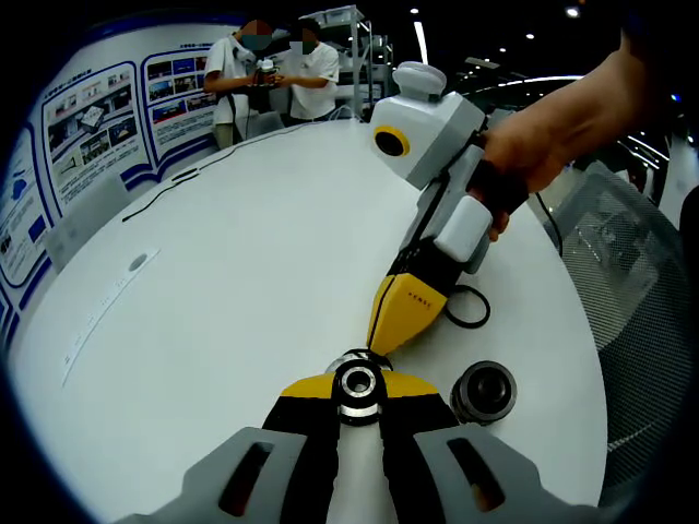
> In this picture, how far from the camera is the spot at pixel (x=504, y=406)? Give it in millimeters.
96 millimeters, roughly.
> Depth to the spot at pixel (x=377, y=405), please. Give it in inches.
Its depth is about 4 inches.
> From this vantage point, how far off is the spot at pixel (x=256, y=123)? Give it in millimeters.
Around 1114 millimeters.
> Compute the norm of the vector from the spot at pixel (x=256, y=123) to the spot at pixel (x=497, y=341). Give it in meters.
The distance is about 1.51 meters.
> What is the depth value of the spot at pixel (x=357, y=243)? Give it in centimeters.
Somewhere near 25 centimeters.
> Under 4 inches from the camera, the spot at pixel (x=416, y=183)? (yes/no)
No.
